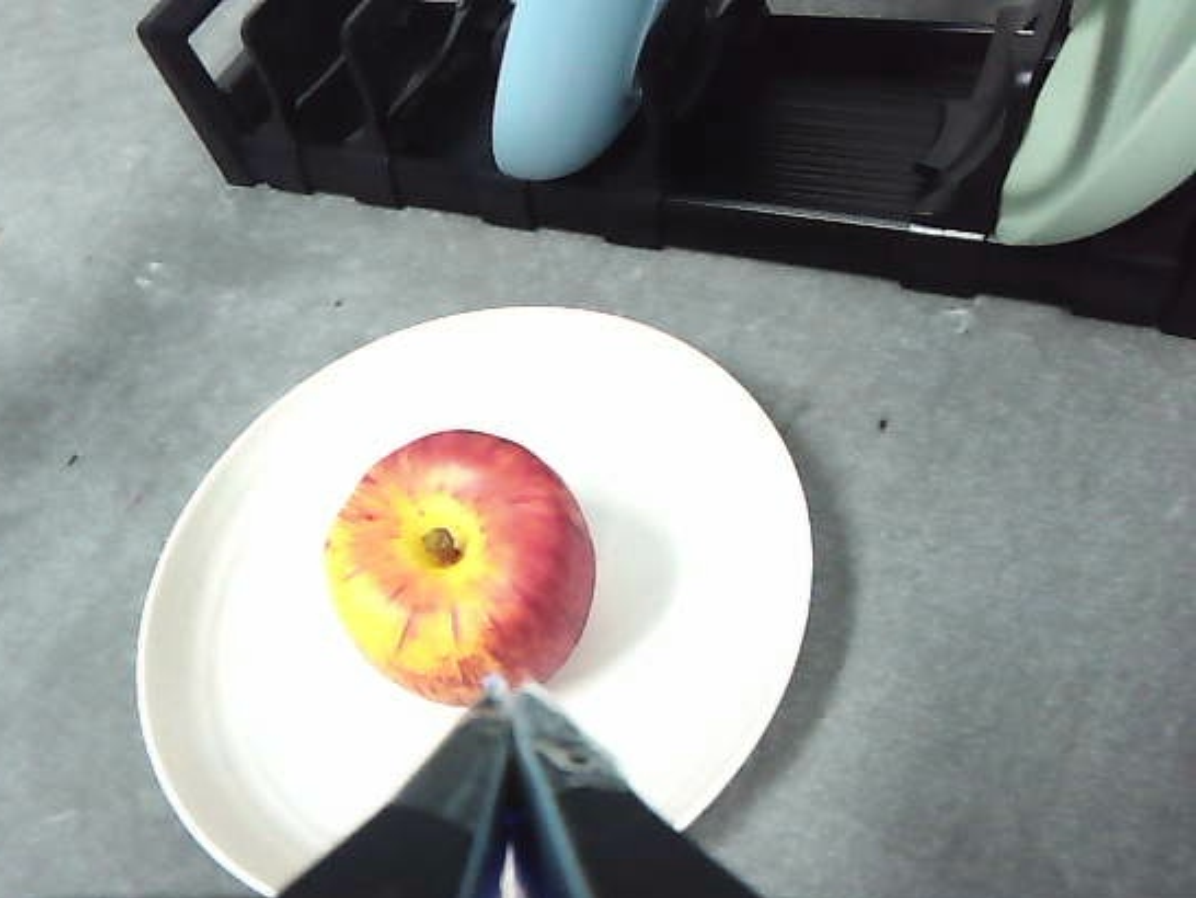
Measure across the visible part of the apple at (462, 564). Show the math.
True size: about 6.6 cm
Edge pixels: (336, 604), (585, 526)
Apparent size = sqrt((585 - 336)^2 + (604 - 526)^2) = 261 px
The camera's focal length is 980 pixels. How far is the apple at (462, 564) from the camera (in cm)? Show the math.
Distance from the camera = focal length * true size / apparent size = 980 * 6.6 / 261 = 24.8 cm
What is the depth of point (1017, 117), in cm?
27.4
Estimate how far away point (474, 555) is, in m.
0.244
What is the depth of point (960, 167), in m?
0.318
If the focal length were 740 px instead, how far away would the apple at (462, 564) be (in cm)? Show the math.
Distance from the camera = focal length * true size / apparent size = 740 * 6.6 / 261 = 18.7 cm
